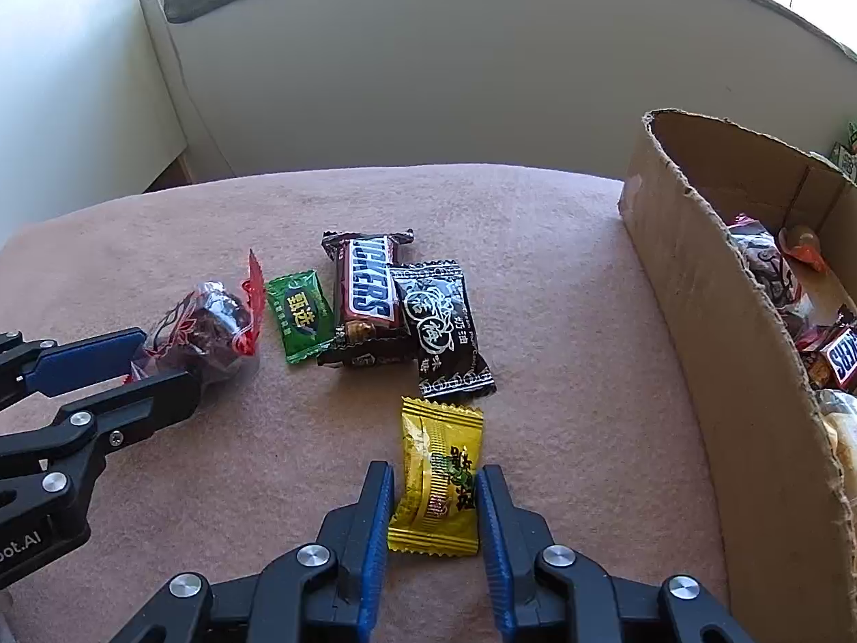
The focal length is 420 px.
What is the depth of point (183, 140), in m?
0.597
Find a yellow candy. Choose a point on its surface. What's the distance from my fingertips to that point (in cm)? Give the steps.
Where the fingertips would meet: at (433, 485), depth ≈ 12.9 cm
Yellow candy: at (432, 519), depth ≈ 11.4 cm
Forward = object depth − fingertip depth = 11.4 − 12.9 = -1.5 cm
Right of the fingertips ≈ 0.0 cm
Down from the fingertips ≈ 0.6 cm
Total distance = √(forward² + right² + down²) = √((-1.5)² + 0.0² + 0.6²) = 1.6 cm
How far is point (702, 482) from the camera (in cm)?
11.9
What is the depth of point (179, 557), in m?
0.116
